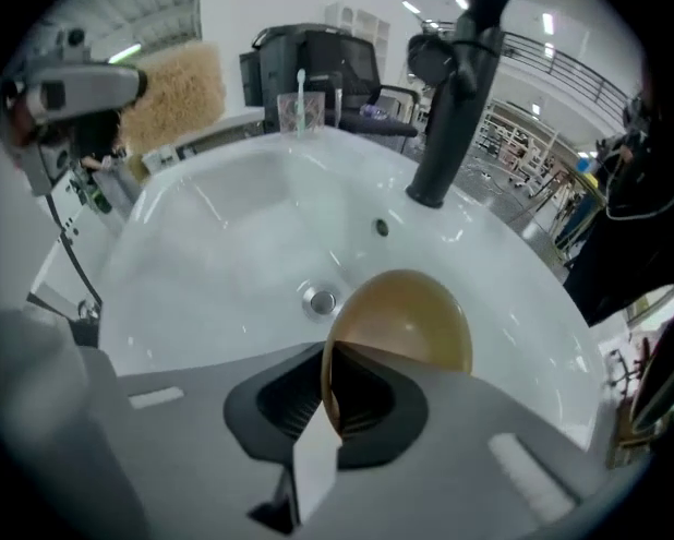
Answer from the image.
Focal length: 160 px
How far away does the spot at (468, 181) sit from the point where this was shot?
136.4 cm, roughly.

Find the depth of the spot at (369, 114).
Estimated at 71.8 cm.

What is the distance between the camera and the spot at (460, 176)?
Approximately 141.7 cm.

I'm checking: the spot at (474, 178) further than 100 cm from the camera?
yes

